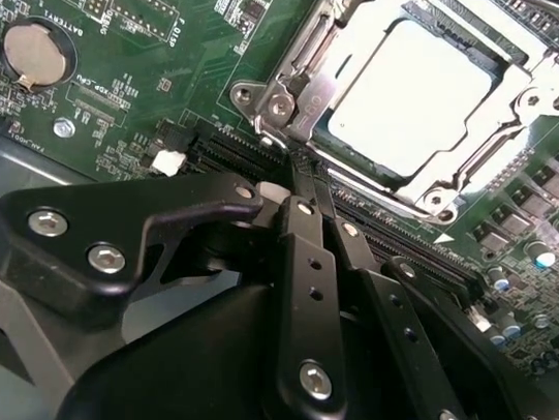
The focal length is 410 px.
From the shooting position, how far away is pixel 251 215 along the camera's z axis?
0.352ft

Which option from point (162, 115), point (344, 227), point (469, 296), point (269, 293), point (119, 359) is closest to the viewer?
point (119, 359)

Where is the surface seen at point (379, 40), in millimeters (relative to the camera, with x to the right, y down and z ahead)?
(31, -52, 125)

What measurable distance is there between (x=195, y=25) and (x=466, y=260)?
0.145m

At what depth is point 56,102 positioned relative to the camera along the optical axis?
0.147 metres

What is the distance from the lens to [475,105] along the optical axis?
0.444 feet

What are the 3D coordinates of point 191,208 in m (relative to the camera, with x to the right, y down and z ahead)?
(-0.020, 0.000, 0.093)

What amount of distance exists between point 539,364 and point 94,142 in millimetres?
241

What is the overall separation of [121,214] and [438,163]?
11.3 cm

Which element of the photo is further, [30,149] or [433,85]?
[30,149]

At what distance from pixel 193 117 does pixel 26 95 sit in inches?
2.42

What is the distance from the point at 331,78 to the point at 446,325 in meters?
0.081

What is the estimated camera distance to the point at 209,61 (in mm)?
137

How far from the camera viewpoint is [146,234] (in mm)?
81

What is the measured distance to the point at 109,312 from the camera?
68 mm

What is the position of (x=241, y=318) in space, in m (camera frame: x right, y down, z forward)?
(-0.007, 0.020, 0.078)

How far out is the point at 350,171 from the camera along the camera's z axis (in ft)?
0.495

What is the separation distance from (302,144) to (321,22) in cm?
4.2

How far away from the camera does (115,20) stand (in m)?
0.130

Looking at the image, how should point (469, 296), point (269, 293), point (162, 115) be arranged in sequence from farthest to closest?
1. point (469, 296)
2. point (162, 115)
3. point (269, 293)

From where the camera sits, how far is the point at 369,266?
0.112 metres

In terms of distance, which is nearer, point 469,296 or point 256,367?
point 256,367

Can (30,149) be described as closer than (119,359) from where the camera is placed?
No
